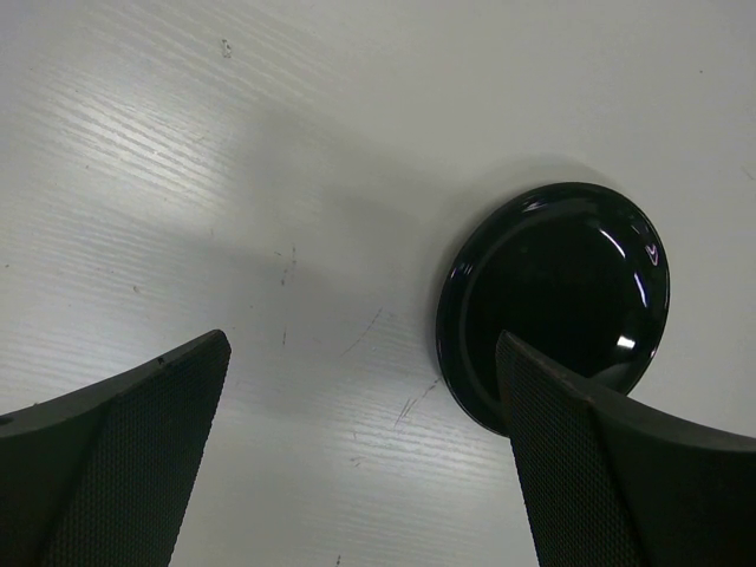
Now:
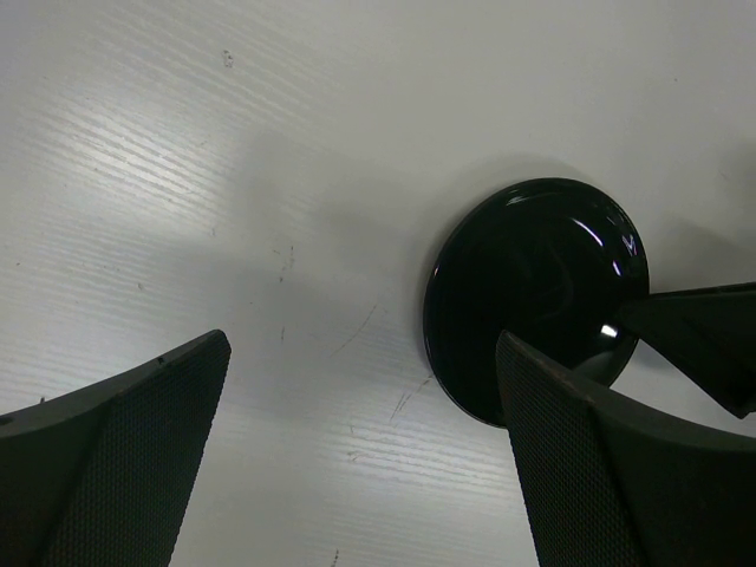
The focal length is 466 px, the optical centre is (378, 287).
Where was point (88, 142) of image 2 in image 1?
[78, 138]
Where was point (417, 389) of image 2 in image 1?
[423, 394]
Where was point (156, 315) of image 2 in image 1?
[152, 320]
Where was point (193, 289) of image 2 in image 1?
[190, 293]
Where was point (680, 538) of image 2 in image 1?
on the gripper
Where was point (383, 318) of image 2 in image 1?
[388, 322]
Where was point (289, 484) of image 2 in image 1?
[291, 491]
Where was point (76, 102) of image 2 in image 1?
[64, 95]
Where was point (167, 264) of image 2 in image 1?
[163, 266]
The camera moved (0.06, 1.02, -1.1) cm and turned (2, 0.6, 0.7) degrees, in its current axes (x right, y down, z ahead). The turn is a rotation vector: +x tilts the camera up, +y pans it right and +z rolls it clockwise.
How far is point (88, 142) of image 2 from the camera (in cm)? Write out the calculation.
Match in image 1: (78, 138)
Lens distortion: small
Without the rotation = (78, 138) rotated by (-2, -0.6, -0.7) degrees = (73, 158)
Disparity in y = 158 − 142 = 16 px
Pixels from centre = 158 − 287 = -129 px
Depth = (focal length × move down − pixels from centre × move ahead) ÷ disparity = (466 × 1.02 − (-129) × (-1.1)) ÷ 16 = (475.32 − 141.9) ÷ 16 = 333.42 ÷ 16 = 20.8 cm
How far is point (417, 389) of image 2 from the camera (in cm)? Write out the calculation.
Match in image 1: (423, 394)
Lens distortion: small
Without the rotation = (423, 394) rotated by (-2, -0.6, -0.7) degrees = (420, 411)
Disparity in y = 411 − 389 = 22 px
Pixels from centre = 411 − 287 = 124 px
Depth = (focal length × move down − pixels from centre × move ahead) ÷ disparity = (466 × 1.02 − 124 × (-1.1)) ÷ 22 = (475.32 − (-136.4)) ÷ 22 = 611.72 ÷ 22 = 27.8 cm
